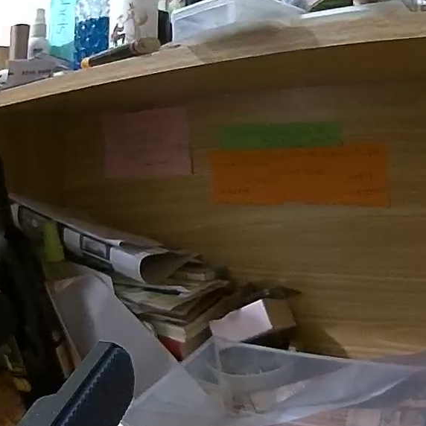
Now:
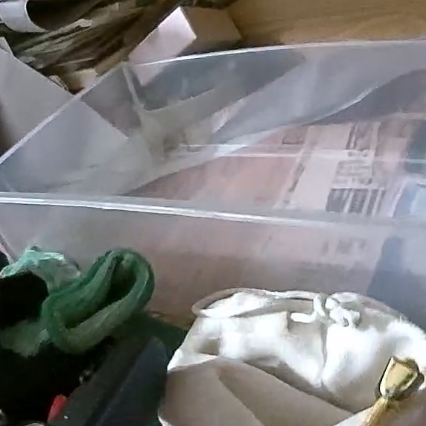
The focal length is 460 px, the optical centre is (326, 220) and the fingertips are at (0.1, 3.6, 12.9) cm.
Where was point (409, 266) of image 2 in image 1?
out of view
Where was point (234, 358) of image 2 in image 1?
out of view
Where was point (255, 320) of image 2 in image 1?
out of view
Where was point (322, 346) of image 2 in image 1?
out of view
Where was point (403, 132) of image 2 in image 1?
[417, 421]
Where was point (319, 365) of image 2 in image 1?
out of view
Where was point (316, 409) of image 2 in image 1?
out of view
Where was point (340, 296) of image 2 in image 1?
out of view
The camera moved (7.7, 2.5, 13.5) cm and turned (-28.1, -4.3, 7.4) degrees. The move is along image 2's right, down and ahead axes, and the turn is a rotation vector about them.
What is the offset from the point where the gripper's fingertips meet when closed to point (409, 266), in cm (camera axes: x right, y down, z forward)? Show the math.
Same point in image 1: out of view, so can't triangulate
Depth ≈ 13.5 cm
Right of the camera = (x − centre x) × depth / focal length = (409 − 326) × 13.5 / 460 = 2.4 cm
Down from the camera = (y − centre y) × depth / focal length = (266 − 220) × 13.5 / 460 = 1.4 cm
Offset = (right, down, depth) − fingertips = (2.4, 1.4, 13.5) − (0.1, 3.6, 12.9) = (2.3, -2.2, 0.6) cm
Between the fingers? no
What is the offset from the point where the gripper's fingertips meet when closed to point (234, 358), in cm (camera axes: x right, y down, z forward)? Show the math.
Same point in image 1: out of view, so can't triangulate
Depth ≈ 12.5 cm
Right of the camera ≈ -2.6 cm
Down from the camera ≈ 3.9 cm
Offset = (right, down, depth) − fingertips = (-2.6, 3.9, 12.5) − (0.1, 3.6, 12.9) = (-2.7, 0.3, -0.4) cm
Between the fingers? maybe
